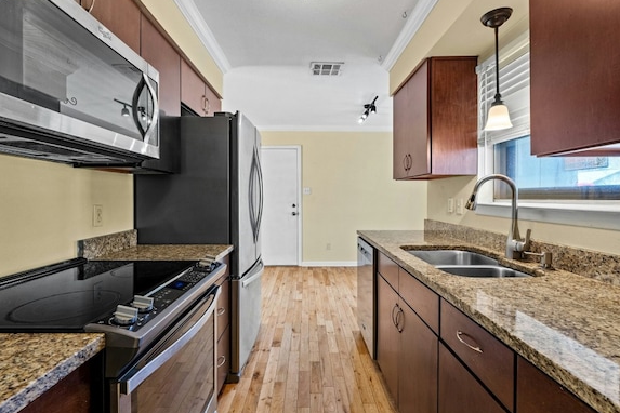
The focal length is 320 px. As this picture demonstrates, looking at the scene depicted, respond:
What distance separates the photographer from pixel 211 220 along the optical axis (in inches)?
81.1

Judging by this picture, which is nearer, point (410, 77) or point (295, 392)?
point (295, 392)

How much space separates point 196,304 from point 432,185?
2.26m

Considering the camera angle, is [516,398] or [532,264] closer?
[516,398]

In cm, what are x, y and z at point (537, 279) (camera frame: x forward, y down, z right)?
(121, 27, 85)

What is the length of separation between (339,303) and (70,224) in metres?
2.80

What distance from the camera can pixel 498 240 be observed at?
6.03 ft

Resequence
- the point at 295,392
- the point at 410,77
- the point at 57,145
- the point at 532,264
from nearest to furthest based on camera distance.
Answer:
the point at 57,145, the point at 532,264, the point at 295,392, the point at 410,77

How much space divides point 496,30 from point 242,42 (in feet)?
5.73

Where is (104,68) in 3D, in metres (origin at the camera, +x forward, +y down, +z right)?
(1.05, -0.45, -0.67)

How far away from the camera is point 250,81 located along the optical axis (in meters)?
3.34

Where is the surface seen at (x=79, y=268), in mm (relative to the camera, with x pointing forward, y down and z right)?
(1441, 275, -1024)

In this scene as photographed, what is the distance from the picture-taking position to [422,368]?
1354mm

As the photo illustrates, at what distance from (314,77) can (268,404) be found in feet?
9.13

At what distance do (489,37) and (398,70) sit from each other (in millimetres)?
840

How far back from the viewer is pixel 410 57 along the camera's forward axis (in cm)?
233

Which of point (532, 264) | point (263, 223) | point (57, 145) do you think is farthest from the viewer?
point (263, 223)

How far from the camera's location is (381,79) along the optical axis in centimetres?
323

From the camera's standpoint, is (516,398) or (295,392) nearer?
(516,398)

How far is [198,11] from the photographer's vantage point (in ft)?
6.89

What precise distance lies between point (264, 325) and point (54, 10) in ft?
9.00

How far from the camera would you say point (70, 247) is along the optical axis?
151 cm

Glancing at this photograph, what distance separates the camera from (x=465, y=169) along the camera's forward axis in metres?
2.17
